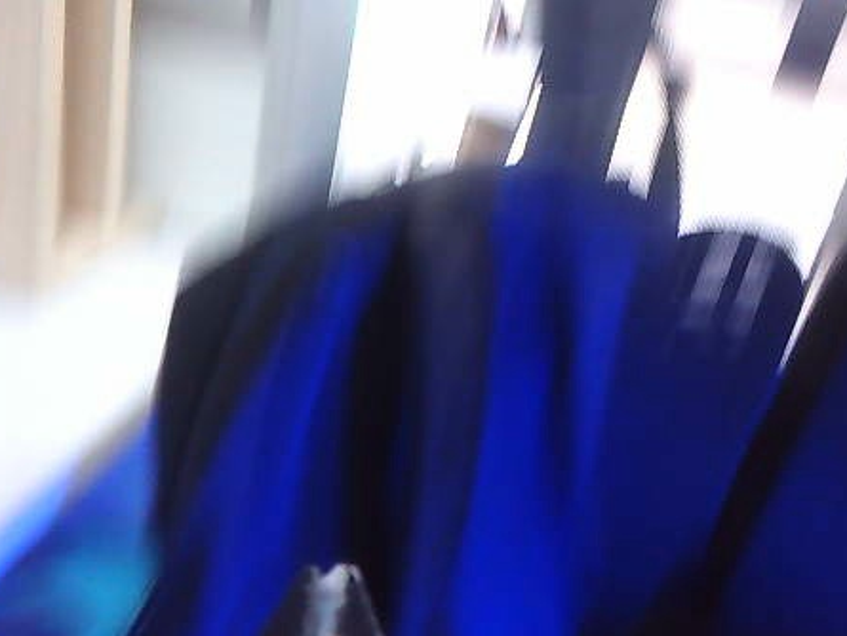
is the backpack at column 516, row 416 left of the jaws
no
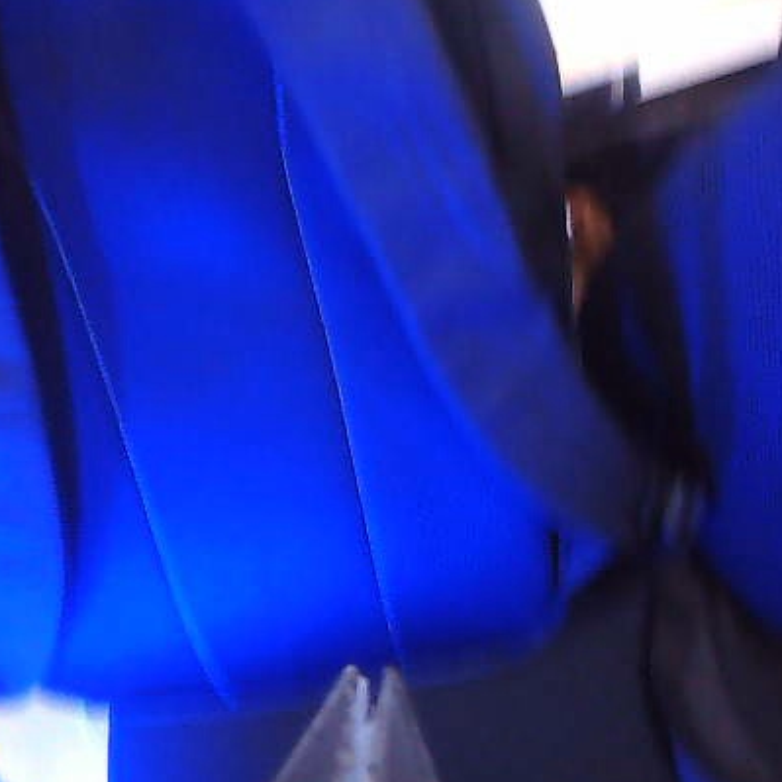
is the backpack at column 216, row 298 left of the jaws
yes
